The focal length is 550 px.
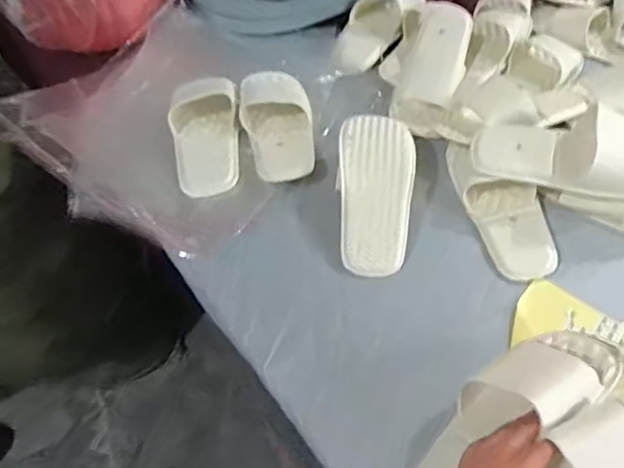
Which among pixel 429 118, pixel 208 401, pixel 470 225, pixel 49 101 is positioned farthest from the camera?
pixel 208 401

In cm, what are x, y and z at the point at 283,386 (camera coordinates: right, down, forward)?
(-2.8, 16.4, 59.7)

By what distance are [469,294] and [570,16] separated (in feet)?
1.782

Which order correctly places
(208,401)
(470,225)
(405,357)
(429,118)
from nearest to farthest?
(405,357) → (470,225) → (429,118) → (208,401)

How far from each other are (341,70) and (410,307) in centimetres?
44.2

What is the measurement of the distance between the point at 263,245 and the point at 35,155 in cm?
30.5

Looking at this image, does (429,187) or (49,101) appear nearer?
(429,187)

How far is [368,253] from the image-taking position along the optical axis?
65.4 centimetres

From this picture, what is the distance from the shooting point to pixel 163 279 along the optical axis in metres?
1.222

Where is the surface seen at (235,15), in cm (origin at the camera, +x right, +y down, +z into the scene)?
(-11.3, -34.5, 92.4)

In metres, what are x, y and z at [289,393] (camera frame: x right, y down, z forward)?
(-0.022, 0.170, 0.591)

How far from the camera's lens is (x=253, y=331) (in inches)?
24.97

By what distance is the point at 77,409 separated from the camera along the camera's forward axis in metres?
1.294

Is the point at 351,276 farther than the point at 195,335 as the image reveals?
No

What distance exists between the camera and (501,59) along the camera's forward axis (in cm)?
83.5

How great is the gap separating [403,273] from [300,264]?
0.123m

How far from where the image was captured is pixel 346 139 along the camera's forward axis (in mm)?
713

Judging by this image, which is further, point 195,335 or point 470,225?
point 195,335

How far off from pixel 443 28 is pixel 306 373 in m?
0.562

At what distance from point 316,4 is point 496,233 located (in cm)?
50.6

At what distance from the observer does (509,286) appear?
62.6 centimetres

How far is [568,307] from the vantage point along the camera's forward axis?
600 mm

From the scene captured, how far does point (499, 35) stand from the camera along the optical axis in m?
0.873
